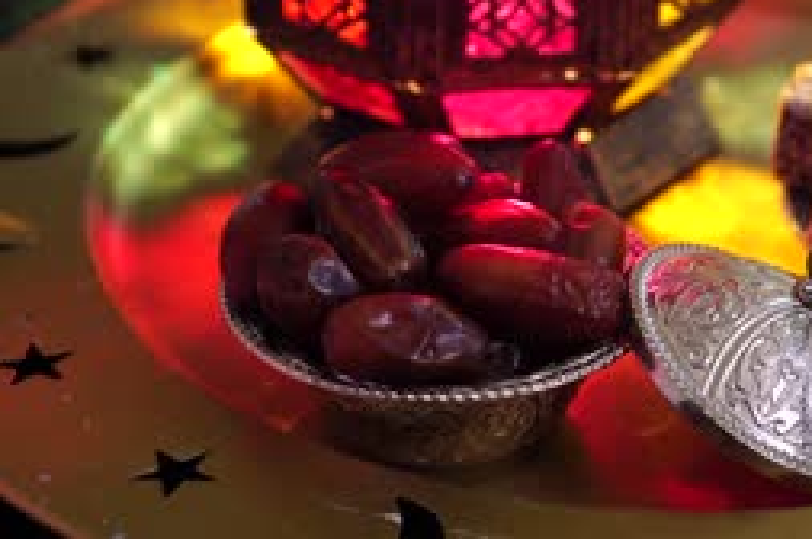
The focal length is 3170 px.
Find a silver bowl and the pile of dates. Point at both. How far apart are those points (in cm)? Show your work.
Silver bowl: at (431, 405), depth ≈ 66.8 cm
Pile of dates: at (428, 261), depth ≈ 69.5 cm
Offset in the image plane ≈ 2.9 cm
Depth offset = 69.5 − 66.8 = 2.7 cm
Total distance = √(offset in the image plane² + depth offset²) = √(2.9² + 2.7²) = 4.0 cm
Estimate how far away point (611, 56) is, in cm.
76.2
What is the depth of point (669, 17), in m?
0.782
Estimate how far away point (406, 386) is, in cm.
67.0
